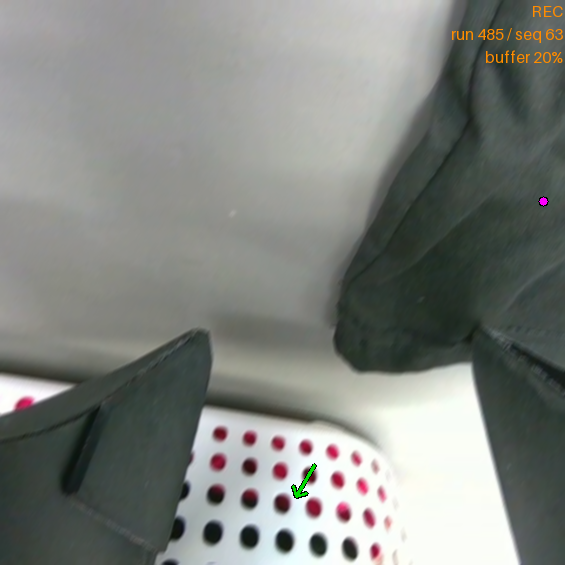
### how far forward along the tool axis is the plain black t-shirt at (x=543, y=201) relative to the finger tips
13 mm.

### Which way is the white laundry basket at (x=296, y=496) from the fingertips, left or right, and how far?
15 mm left.

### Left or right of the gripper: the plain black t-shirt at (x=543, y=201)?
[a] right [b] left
[a]

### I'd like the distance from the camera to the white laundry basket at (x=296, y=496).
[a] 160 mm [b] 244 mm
[a]

